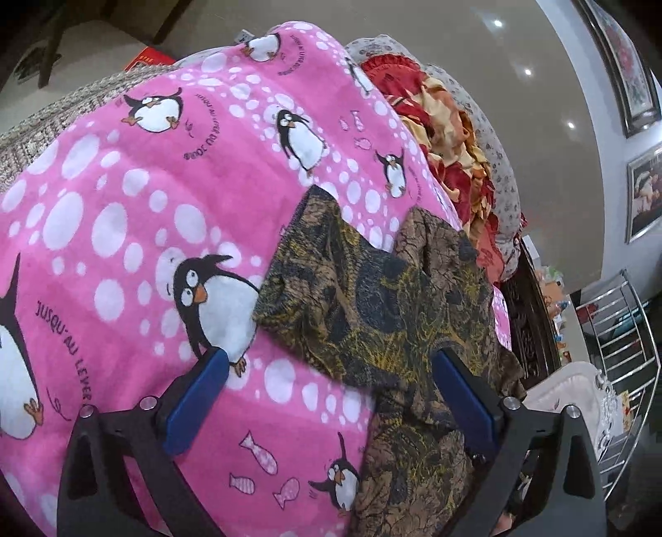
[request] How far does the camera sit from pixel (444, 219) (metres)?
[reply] Its depth is about 0.269 metres.
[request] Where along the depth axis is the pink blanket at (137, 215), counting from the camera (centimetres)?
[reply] Approximately 7.4 centimetres.
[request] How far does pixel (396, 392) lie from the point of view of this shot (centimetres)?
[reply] Approximately 14.9 centimetres.
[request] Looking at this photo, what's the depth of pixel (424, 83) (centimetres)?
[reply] It's about 49.9 centimetres away.
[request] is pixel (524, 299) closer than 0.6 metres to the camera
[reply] No.
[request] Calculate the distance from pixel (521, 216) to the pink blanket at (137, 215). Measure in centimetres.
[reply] I get 156.2 centimetres.
